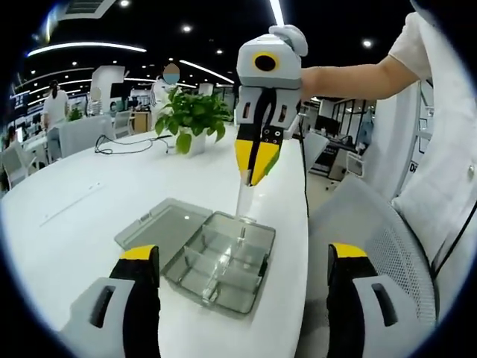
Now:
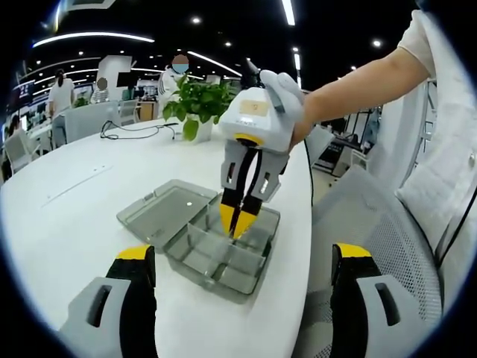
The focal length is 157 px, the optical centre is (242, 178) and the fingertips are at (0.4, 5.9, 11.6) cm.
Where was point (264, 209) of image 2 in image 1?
[259, 227]
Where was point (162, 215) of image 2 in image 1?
[158, 236]
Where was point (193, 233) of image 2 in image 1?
[190, 255]
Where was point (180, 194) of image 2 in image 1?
[175, 213]
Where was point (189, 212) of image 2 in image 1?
[185, 233]
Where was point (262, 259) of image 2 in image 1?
[259, 278]
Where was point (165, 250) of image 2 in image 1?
[164, 273]
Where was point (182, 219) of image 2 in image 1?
[179, 241]
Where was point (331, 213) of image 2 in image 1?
[327, 225]
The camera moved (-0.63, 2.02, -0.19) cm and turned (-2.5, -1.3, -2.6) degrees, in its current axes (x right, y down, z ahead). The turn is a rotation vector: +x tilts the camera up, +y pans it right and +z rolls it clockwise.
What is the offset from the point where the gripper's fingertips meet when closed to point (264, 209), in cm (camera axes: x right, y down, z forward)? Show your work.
Same point in image 1: (259, 227)
Lens distortion: too large to triangulate
Depth by eye ≈ 26.9 cm
Right of the camera ≈ 3.9 cm
Down from the camera ≈ 5.6 cm
From the fingertips = (right, down, depth) − fingertips = (3.9, 5.6, 26.9) − (0.4, 5.9, 11.6) = (3.5, -0.3, 15.3) cm
Between the fingers? no
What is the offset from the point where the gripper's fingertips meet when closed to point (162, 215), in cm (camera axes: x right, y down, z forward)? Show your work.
Same point in image 1: (158, 236)
Lens distortion: too large to triangulate
Depth by eye ≈ 23.7 cm
Right of the camera ≈ -13.6 cm
Down from the camera ≈ 6.3 cm
From the fingertips = (right, down, depth) − fingertips = (-13.6, 6.3, 23.7) − (0.4, 5.9, 11.6) = (-14.0, 0.4, 12.1) cm
Between the fingers? no
